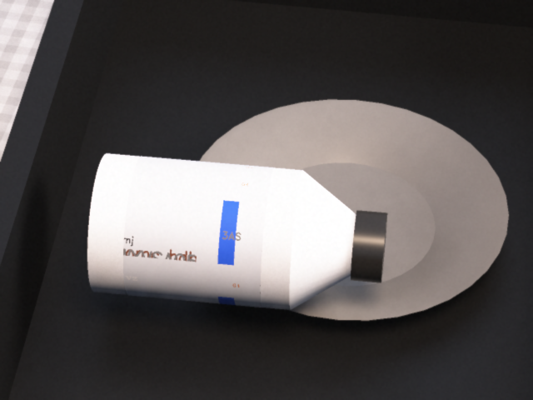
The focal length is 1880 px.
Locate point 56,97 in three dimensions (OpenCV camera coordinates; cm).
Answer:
(-9.3, -4.6, 83.3)

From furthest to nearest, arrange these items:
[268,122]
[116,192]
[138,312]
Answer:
1. [268,122]
2. [138,312]
3. [116,192]

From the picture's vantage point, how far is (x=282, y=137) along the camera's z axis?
90.2 centimetres

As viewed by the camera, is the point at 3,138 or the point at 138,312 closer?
the point at 138,312

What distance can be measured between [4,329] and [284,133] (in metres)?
0.196

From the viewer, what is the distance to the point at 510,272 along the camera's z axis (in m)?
0.855

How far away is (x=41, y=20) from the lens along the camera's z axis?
98.8 centimetres

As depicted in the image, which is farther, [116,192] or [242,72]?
[242,72]

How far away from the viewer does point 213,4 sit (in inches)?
39.24

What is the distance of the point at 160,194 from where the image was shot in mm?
779

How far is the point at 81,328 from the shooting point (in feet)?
2.702

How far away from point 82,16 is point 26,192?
0.124 m

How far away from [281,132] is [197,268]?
14.3 centimetres

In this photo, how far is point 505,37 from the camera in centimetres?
98.2

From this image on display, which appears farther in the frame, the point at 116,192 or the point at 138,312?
the point at 138,312

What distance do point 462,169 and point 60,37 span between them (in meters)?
0.198

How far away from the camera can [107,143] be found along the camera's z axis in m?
0.913

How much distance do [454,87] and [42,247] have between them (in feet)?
0.788

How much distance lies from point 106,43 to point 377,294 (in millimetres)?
218

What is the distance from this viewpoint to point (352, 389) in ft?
2.629

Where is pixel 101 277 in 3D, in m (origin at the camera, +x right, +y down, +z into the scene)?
(-0.069, 0.032, 0.787)

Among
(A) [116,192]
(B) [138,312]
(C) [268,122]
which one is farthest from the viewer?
(C) [268,122]

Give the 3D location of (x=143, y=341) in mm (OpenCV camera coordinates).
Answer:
(-54, 62, 819)
